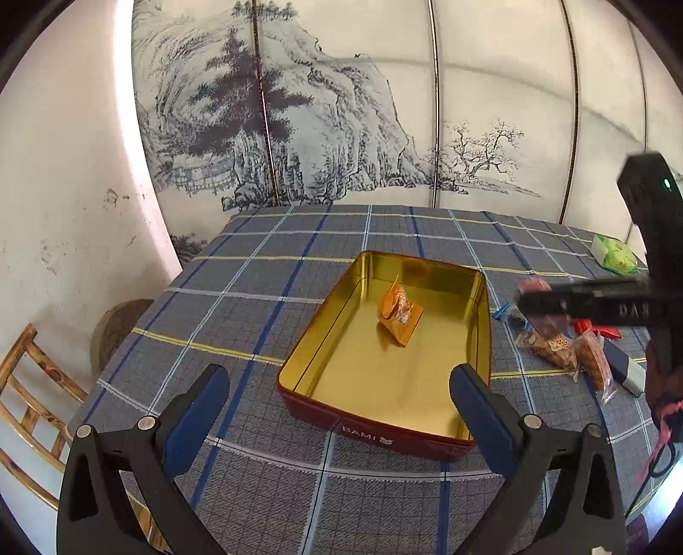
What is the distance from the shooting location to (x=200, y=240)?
90.1 centimetres

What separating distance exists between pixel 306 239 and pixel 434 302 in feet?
0.952

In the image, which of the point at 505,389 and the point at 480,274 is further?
the point at 480,274

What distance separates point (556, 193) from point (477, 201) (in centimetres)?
32.0

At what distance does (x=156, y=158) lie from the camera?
685mm

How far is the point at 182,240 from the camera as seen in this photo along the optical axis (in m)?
0.906

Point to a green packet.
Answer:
[615, 256]

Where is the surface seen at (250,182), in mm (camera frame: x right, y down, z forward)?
(-287, -343, 760)

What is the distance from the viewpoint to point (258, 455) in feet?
0.643

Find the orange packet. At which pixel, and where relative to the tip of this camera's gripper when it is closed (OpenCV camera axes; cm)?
[399, 314], offset (7.0, -0.6, 16.8)

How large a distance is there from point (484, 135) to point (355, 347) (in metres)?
0.735

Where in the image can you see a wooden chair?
[44,412]

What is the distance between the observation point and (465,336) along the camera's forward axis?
295 mm

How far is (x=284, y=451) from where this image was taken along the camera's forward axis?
0.655 feet

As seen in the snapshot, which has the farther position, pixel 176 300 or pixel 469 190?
pixel 469 190

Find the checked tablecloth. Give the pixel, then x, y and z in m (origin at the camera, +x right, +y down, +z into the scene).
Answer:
(265, 299), at (-0.110, 0.014, 0.378)

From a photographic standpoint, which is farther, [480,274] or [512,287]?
[512,287]

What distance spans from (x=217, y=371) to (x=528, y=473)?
10.9cm

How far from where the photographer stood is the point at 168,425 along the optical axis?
0.061 m

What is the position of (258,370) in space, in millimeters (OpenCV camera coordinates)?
(-91, 90, 275)

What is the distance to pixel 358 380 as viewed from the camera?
10.23 inches
